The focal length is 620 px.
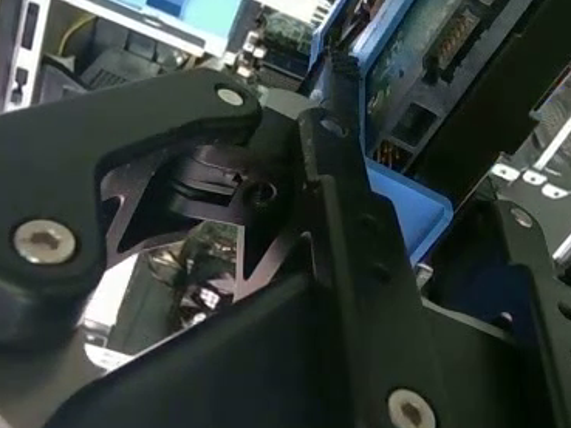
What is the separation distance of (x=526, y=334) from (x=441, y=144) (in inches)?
1.74

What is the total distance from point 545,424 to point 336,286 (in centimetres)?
3.1

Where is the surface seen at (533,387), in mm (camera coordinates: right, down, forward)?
(33, 23, 81)

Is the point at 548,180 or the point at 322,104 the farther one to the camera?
the point at 548,180

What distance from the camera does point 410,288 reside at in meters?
0.08

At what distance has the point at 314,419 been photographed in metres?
0.07

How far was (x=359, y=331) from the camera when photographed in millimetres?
72

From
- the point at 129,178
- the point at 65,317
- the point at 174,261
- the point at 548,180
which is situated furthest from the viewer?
the point at 174,261

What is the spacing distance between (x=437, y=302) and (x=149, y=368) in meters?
0.07

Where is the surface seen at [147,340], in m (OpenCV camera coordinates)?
(-0.099, 0.092, 0.475)

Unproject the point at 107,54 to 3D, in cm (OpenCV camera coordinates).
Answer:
(-13.6, -12.3, 47.6)

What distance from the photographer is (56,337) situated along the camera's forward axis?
7.0 centimetres

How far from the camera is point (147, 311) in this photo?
0.49 meters

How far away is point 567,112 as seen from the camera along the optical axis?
0.32 meters

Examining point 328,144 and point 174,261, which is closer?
point 328,144

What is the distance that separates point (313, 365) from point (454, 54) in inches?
2.74

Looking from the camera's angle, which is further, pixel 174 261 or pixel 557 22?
pixel 174 261

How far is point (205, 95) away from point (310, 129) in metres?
0.02

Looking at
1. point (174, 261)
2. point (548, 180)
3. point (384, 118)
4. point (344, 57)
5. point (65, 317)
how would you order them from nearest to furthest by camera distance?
1. point (65, 317)
2. point (384, 118)
3. point (344, 57)
4. point (548, 180)
5. point (174, 261)

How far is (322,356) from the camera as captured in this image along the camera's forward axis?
75mm

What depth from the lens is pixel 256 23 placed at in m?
0.44

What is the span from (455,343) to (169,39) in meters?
0.26

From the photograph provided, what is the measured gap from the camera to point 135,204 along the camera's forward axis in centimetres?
10.2
